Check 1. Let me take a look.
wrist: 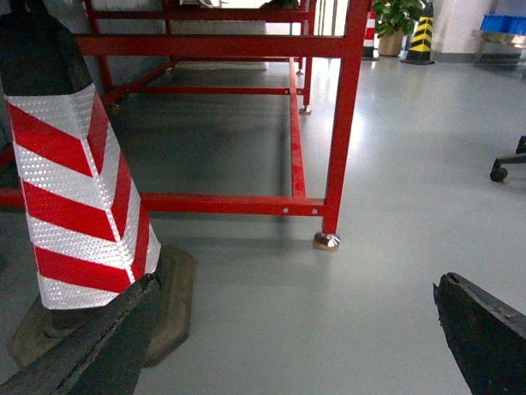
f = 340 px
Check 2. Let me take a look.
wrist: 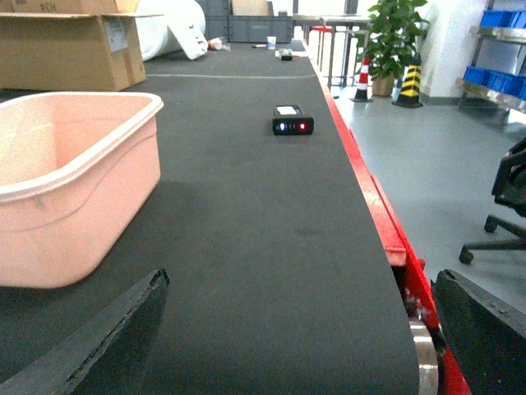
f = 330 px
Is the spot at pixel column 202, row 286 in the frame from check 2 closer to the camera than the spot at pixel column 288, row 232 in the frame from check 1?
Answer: yes
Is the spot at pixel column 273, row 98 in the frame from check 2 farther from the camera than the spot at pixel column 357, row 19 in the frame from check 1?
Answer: yes
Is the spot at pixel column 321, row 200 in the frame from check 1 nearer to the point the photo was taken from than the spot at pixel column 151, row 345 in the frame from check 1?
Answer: no
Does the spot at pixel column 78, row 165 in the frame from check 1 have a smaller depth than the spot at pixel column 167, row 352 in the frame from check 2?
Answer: no
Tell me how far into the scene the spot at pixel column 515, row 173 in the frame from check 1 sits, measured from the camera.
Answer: 146.1 cm
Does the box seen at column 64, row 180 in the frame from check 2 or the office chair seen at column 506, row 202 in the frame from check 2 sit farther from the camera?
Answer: the office chair
